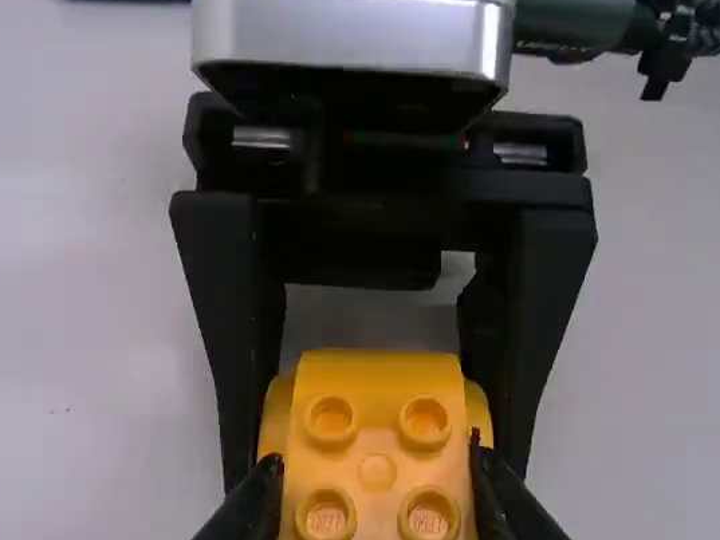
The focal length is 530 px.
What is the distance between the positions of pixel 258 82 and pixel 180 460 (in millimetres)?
109

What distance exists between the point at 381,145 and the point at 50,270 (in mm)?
142

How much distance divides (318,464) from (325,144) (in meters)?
0.068

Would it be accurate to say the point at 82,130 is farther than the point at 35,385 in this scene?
Yes

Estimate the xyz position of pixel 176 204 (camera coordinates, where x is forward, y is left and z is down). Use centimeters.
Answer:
(11.1, 3.8, -1.4)

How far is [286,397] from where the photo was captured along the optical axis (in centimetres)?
10.8

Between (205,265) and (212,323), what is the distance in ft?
0.041

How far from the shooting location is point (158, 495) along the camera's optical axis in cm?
13.9

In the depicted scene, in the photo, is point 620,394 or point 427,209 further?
point 620,394

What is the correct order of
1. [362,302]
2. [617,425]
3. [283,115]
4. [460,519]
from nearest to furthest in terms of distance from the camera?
[460,519] → [283,115] → [617,425] → [362,302]

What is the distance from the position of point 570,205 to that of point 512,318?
2.8cm

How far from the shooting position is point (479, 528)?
80 mm

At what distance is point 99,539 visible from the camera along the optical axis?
13.1 cm

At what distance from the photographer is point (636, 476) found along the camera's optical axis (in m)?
0.145

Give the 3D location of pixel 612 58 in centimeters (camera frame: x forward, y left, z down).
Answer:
(32.7, -15.9, -13.3)

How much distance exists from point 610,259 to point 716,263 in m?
0.044

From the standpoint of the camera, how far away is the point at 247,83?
86mm

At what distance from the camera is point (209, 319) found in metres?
0.113

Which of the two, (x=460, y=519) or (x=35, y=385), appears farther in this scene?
(x=35, y=385)

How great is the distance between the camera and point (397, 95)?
0.086 meters

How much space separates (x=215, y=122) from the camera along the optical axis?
0.409ft

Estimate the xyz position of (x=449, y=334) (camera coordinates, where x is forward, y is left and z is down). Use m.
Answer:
(0.179, -0.031, 0.022)

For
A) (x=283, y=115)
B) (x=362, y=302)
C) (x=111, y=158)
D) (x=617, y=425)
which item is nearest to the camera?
(x=283, y=115)
